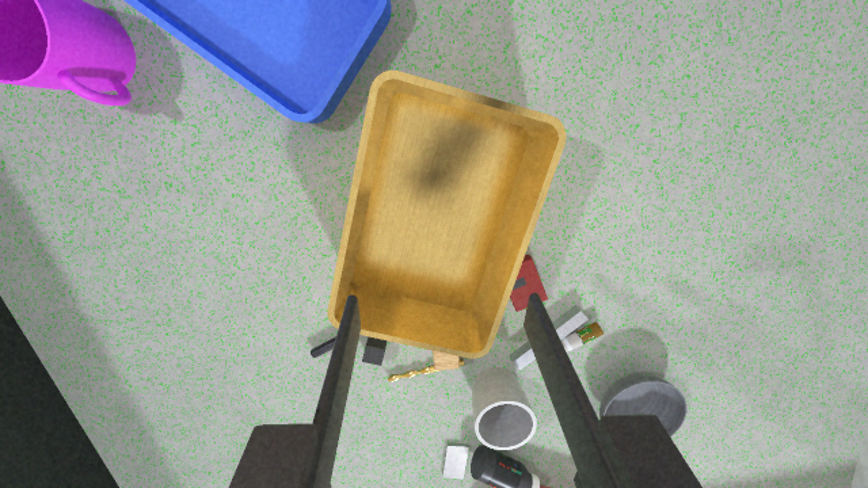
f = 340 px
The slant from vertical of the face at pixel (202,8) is 90°.
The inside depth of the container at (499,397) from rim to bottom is 6.8 centimetres.
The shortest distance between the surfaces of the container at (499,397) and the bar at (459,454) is 7.6 centimetres.
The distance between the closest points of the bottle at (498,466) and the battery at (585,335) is 18.0 centimetres.
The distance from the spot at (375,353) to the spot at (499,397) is 16.5 centimetres.
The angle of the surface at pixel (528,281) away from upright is 90°.
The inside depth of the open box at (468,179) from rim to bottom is 9.3 centimetres.
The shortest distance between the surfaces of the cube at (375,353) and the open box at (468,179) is 6.2 centimetres.
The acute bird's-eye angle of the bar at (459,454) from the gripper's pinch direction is 84°.
